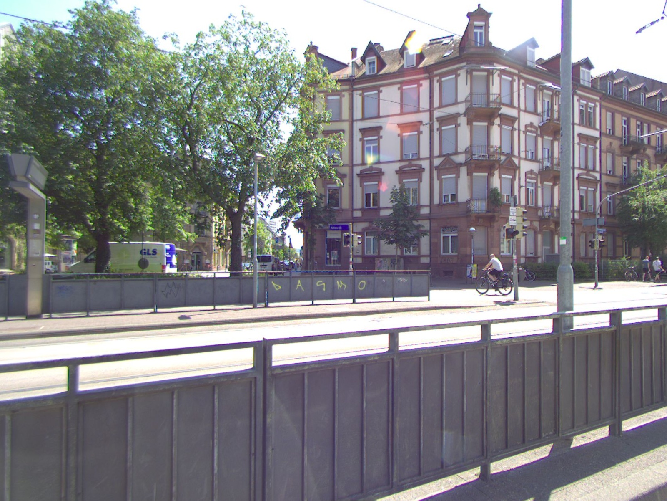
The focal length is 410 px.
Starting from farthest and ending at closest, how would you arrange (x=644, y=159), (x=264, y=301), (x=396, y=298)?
(x=644, y=159) > (x=396, y=298) > (x=264, y=301)

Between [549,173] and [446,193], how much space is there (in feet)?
31.5

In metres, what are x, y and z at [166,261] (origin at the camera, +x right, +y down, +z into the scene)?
(-9.80, 0.62, 24.93)

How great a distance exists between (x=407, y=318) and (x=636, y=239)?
105 ft

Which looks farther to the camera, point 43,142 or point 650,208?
point 650,208

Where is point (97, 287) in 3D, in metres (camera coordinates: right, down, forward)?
(-5.57, 0.84, 10.14)

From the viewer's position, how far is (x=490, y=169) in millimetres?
29528

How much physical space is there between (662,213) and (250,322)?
34696 millimetres

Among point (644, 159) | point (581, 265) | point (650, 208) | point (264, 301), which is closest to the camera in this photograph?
point (264, 301)

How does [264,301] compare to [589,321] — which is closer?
[589,321]

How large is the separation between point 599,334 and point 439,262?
76.2 feet

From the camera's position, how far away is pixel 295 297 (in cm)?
1224

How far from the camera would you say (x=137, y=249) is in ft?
82.0

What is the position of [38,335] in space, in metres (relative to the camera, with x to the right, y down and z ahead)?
(-5.41, 1.49, 7.94)

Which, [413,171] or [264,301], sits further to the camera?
[413,171]

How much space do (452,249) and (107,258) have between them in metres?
22.2

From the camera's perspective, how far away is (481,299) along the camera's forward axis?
43.8 ft

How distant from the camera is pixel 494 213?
93.9ft

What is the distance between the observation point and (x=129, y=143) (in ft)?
62.7

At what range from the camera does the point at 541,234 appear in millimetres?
32717

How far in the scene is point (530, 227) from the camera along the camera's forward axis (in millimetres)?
31919

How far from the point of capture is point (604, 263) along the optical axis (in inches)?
1152

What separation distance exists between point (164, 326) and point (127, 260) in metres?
18.1
